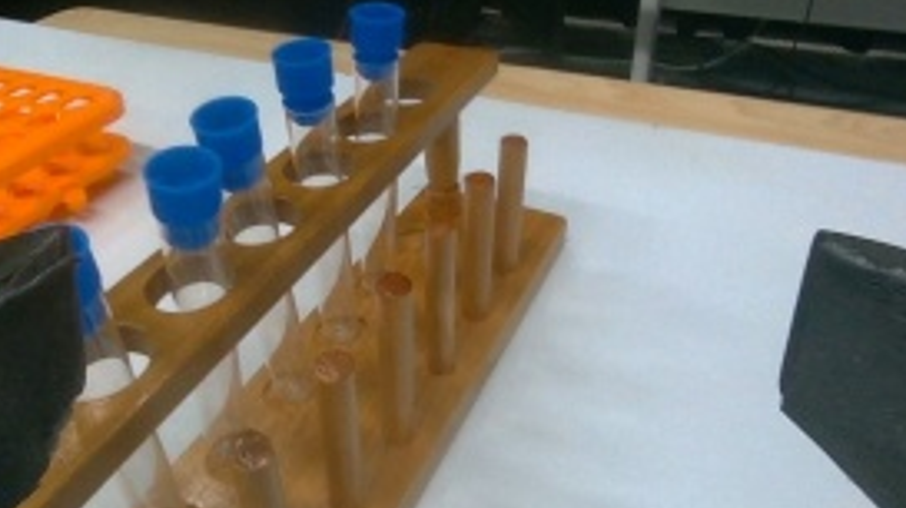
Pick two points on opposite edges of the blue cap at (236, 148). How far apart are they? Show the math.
Actual size ≈ 2.2 cm
Endpoints: (218, 101), (251, 185)
Size in pixels = √((251 - 218)² + (185 - 101)²) = 90 px
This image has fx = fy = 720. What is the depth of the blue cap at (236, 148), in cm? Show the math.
Depth = focal length · actual size / size in pixels = 720 · 2.2 / 90 = 17.6 cm
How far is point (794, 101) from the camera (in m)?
1.70
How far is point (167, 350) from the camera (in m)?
0.16
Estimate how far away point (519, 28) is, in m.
2.00
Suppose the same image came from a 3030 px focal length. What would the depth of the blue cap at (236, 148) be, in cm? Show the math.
Depth = focal length · actual size / size in pixels = 3030 · 2.2 / 90 = 74.1 cm
